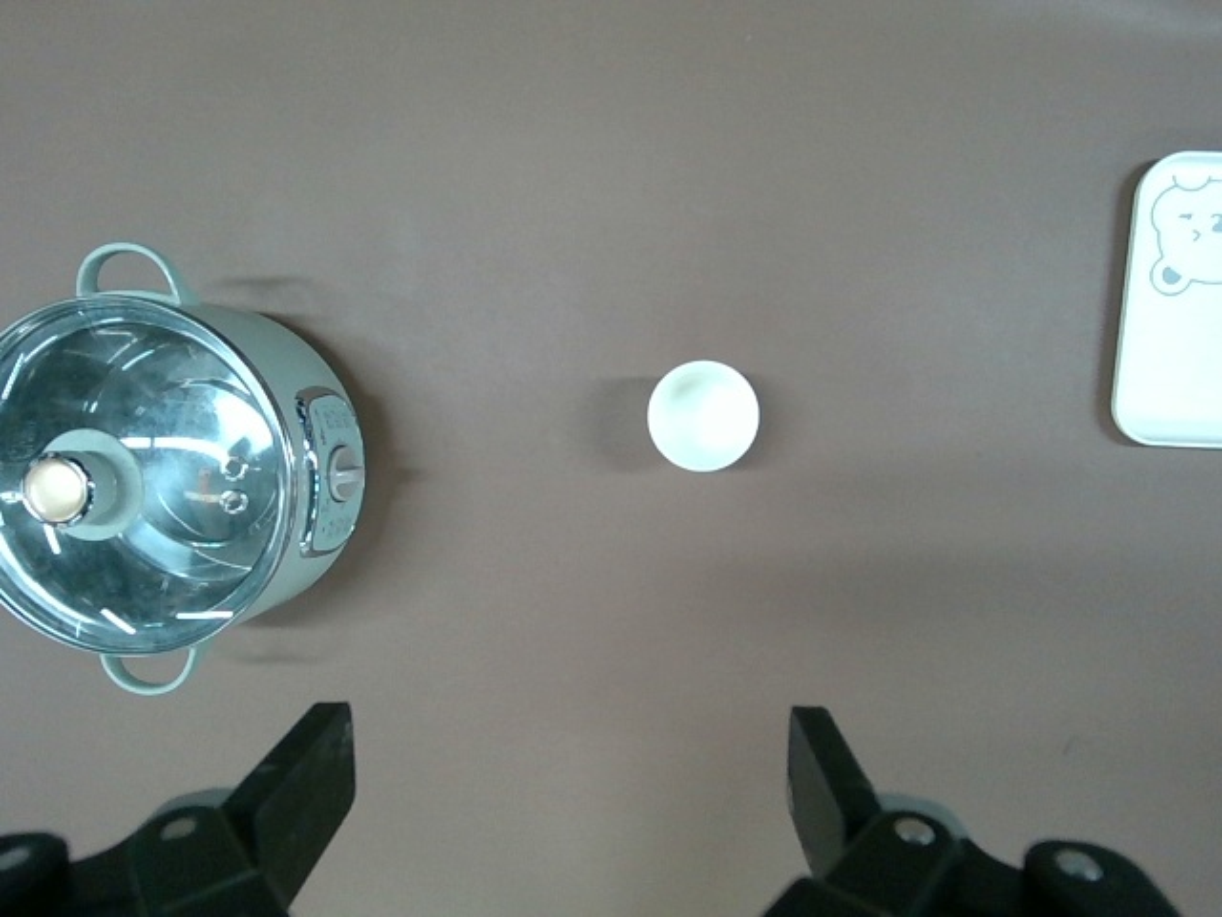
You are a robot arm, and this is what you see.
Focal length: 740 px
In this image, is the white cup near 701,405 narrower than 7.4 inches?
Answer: yes
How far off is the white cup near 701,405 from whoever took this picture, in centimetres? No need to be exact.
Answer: About 56 centimetres.
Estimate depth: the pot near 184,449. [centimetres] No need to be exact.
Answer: The pot near 184,449 sits about 55 centimetres away.
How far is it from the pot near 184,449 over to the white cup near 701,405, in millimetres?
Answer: roughly 391 millimetres
